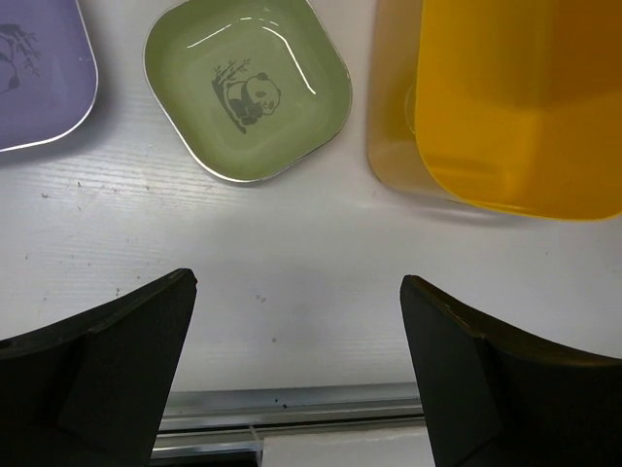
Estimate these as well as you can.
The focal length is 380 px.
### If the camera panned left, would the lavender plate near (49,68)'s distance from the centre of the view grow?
no

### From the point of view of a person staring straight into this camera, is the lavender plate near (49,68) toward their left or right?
right

